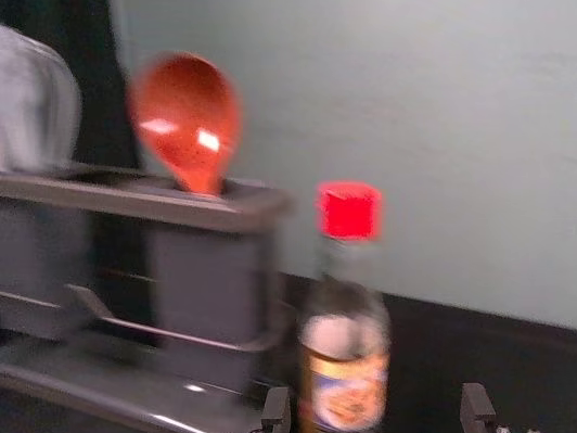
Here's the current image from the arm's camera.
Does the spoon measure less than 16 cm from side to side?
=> yes
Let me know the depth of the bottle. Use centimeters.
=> 22.6 cm
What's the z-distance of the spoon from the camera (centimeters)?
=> 25.7 cm
